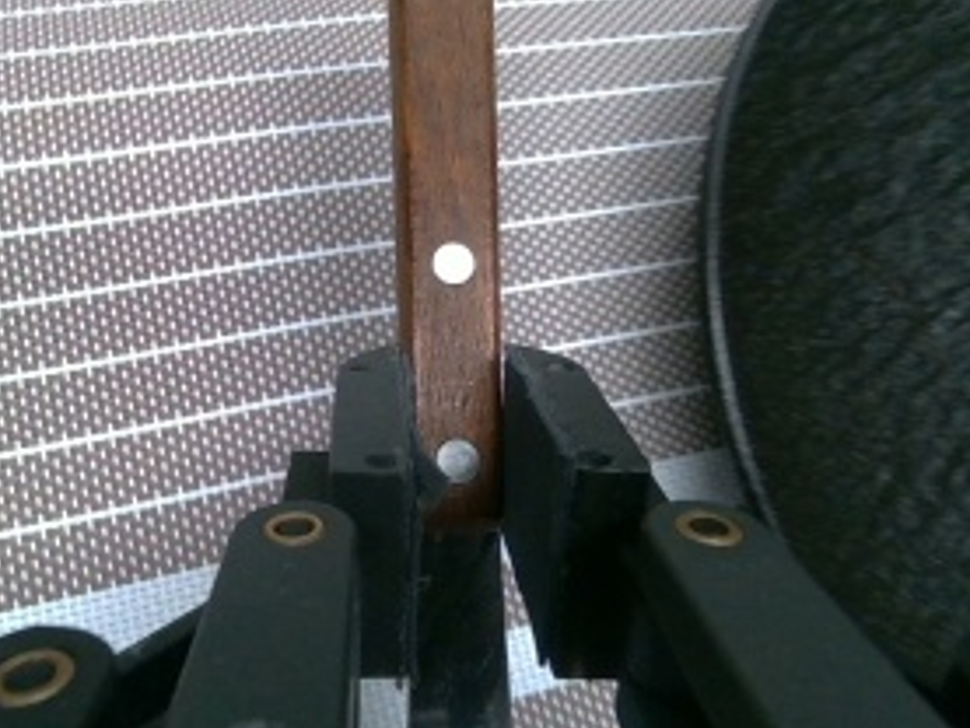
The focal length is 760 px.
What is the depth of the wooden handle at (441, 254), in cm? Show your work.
Real size ≈ 1.2 cm
Edges: (400, 256), (494, 253)
Apparent size = sqrt((494 - 400)^2 + (256 - 253)^2) = 94 px
Distance from the camera = focal length * real size / apparent size = 760 * 1.2 / 94 = 9.7 cm
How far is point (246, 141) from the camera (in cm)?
14.3
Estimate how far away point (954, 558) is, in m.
0.133
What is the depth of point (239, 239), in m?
0.138
